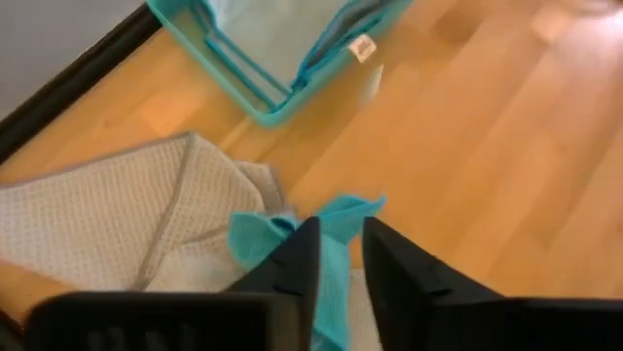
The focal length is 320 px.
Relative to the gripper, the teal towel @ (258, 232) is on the left.
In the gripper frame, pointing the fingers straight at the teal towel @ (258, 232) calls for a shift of 57 mm to the left and 76 mm down.
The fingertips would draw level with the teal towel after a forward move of 134 mm.
